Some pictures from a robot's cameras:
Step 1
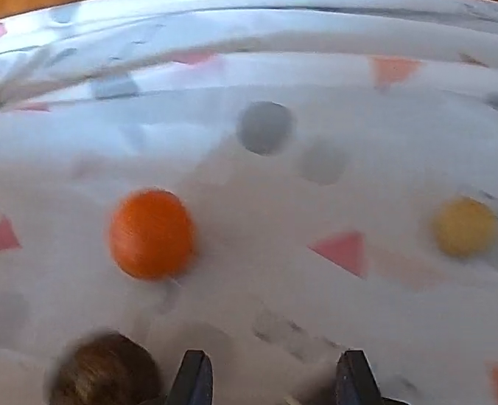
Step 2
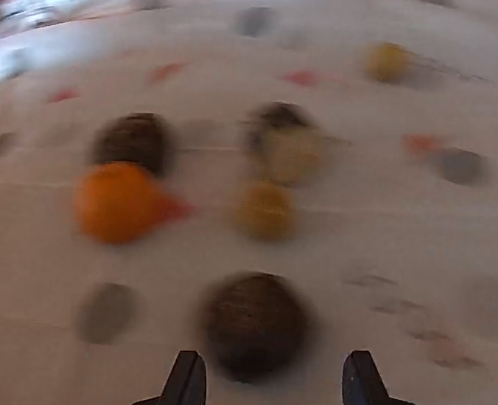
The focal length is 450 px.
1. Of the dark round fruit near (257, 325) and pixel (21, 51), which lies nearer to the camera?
dark round fruit near (257, 325)
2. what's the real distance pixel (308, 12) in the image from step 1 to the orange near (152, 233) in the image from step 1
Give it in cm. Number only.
20.2
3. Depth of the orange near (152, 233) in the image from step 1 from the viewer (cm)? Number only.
18.2
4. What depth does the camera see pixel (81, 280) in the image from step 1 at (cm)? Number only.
20.5
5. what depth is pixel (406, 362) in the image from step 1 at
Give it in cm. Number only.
16.1
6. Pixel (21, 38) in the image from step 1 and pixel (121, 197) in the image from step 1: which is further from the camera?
pixel (21, 38) in the image from step 1
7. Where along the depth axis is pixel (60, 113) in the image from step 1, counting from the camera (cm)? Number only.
25.9
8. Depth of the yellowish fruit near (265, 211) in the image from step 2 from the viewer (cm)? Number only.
19.4
